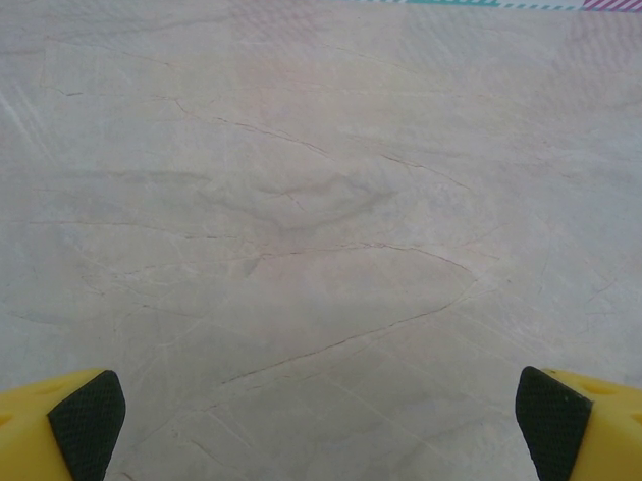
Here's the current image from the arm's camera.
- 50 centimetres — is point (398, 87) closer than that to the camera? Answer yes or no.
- Yes.
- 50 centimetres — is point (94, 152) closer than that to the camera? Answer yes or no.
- Yes.
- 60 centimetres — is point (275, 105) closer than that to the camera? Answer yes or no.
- Yes.
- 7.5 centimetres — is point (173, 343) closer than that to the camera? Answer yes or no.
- No.
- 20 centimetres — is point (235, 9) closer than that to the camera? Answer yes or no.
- No.
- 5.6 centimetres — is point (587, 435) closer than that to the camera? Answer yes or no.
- No.
